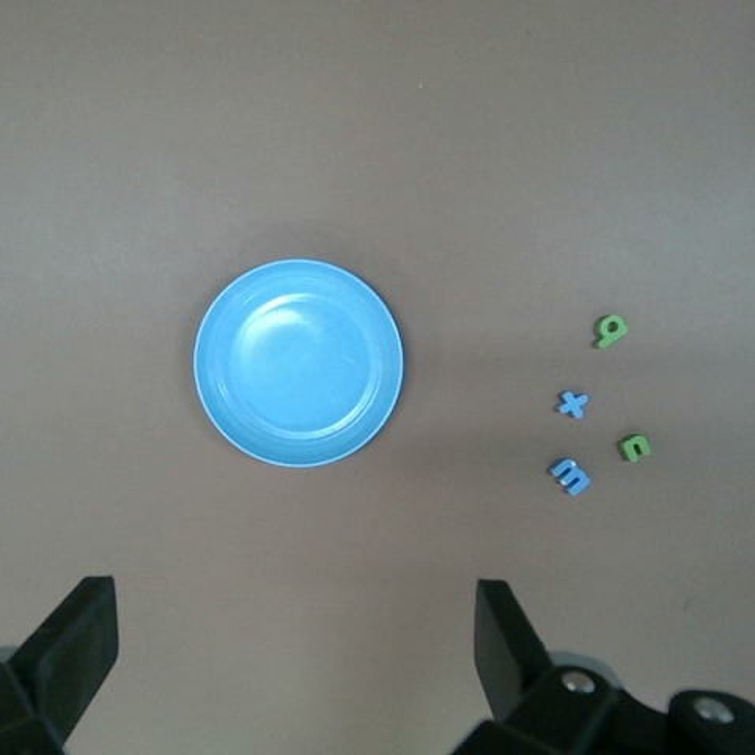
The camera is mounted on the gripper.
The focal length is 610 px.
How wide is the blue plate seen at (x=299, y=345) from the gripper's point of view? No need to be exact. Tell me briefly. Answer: Approximately 20 centimetres.
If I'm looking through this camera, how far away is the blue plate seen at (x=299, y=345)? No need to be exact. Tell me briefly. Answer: It's roughly 60 centimetres from the lens.
